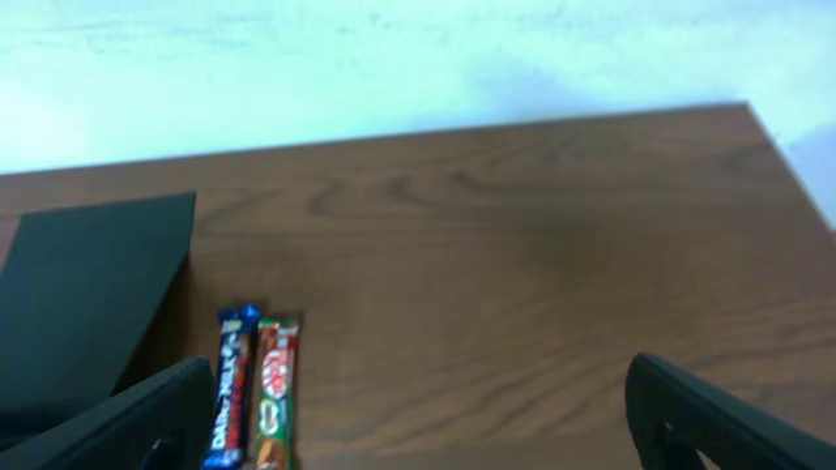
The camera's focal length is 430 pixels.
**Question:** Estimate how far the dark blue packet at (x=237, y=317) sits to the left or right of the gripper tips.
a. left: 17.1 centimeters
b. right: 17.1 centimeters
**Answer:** a. left: 17.1 centimeters

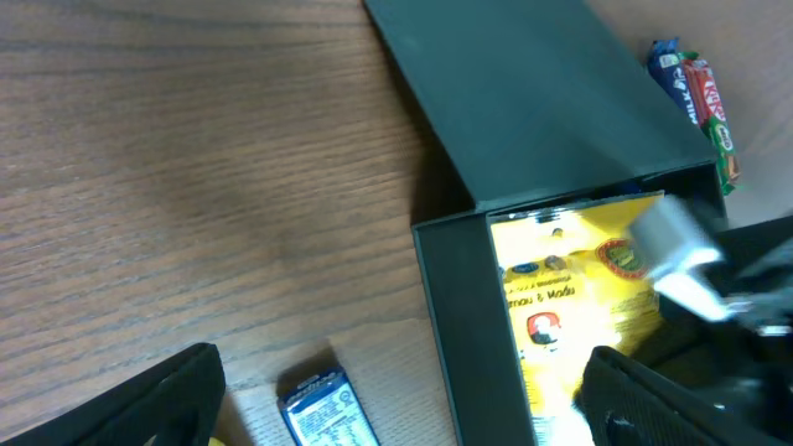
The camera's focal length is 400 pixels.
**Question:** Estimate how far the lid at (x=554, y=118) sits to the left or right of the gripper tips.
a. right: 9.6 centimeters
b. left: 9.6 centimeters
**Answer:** a. right: 9.6 centimeters

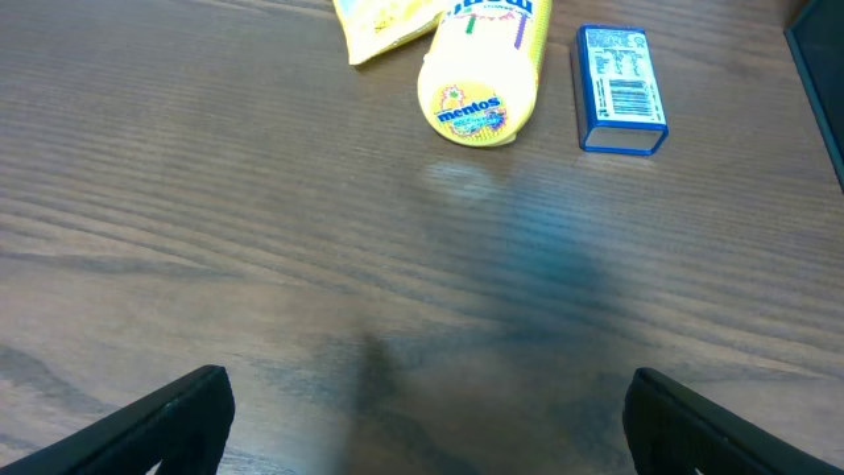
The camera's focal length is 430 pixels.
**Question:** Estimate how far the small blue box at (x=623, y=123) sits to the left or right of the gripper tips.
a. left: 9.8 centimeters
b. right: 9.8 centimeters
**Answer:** b. right: 9.8 centimeters

